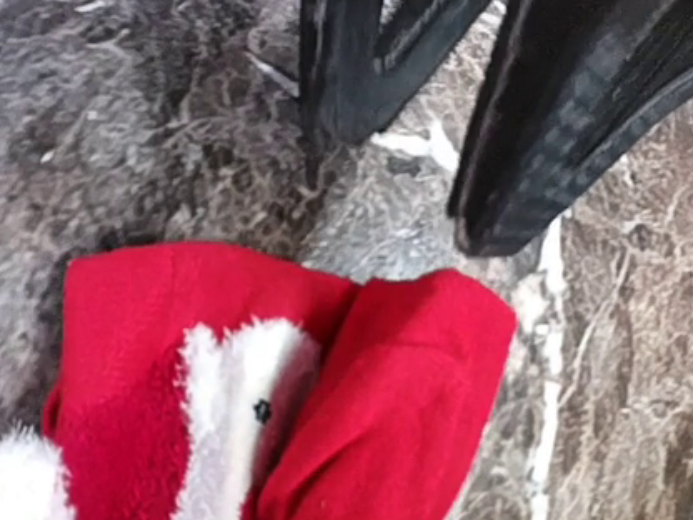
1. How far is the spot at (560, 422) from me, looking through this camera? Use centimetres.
Somewhere near 13.0 centimetres.
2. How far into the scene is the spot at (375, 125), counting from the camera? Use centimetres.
9.9 centimetres from the camera.
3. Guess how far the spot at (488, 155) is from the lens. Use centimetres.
6.4 centimetres or so.
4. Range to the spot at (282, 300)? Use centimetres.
Around 9.9 centimetres.
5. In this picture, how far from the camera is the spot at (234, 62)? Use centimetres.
11.3 centimetres or so.
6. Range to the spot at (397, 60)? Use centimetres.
Approximately 9.3 centimetres.
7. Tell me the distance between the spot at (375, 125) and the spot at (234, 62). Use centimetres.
Close to 3.6 centimetres.
